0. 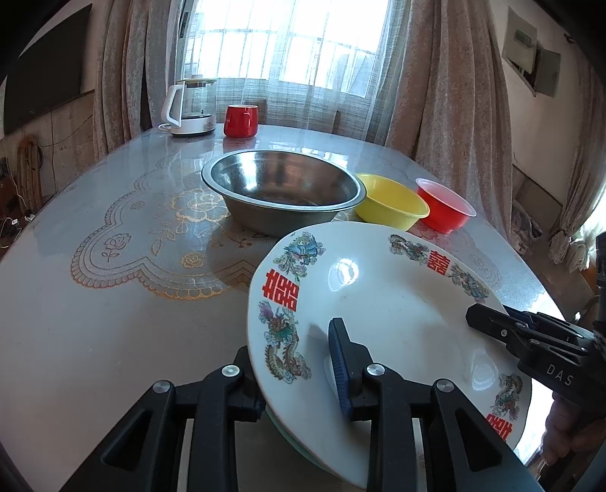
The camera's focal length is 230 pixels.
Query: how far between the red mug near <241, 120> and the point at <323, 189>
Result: 374 mm.
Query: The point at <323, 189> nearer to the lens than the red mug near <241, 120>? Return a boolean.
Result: True
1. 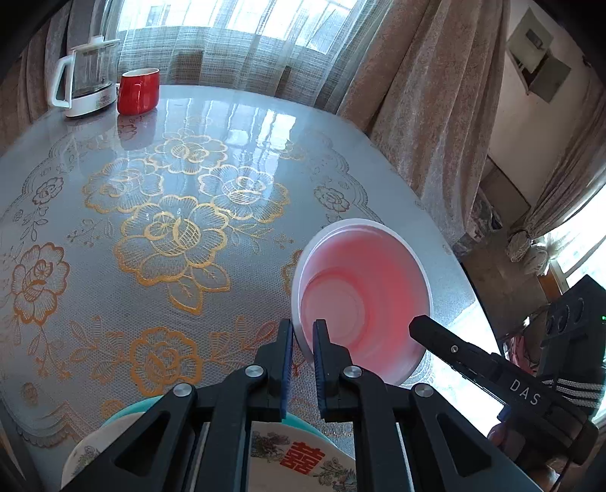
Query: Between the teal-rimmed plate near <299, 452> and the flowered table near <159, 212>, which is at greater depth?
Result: The flowered table.
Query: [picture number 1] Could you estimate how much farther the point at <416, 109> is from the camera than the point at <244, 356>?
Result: 456 mm.
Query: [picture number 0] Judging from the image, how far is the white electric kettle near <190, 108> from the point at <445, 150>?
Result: 986 mm.
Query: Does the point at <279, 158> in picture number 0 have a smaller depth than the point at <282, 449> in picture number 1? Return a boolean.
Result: False
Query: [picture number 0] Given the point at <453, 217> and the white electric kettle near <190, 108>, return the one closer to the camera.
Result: The point at <453, 217>.
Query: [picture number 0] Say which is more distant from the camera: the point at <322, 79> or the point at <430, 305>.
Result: The point at <322, 79>.
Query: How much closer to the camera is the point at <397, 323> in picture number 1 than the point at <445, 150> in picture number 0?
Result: 612 mm.
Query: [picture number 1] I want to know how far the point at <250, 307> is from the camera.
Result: 191 mm.
